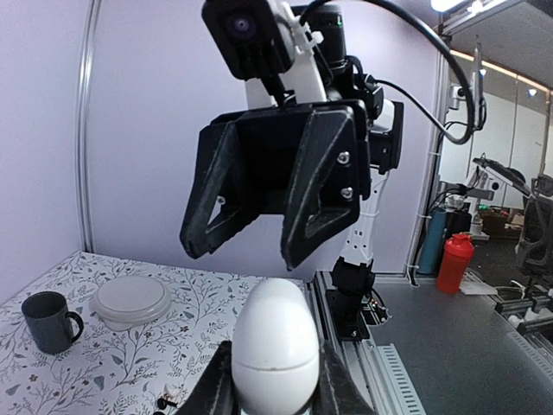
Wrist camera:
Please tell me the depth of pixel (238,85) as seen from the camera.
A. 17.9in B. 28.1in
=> B
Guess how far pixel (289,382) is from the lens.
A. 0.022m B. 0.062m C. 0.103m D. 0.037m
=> B
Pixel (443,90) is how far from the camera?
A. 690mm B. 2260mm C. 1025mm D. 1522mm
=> A
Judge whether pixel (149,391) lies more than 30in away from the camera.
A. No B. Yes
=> A
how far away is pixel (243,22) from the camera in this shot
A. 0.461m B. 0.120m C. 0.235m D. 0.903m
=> B
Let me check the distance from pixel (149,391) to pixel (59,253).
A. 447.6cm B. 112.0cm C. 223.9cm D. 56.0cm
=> D
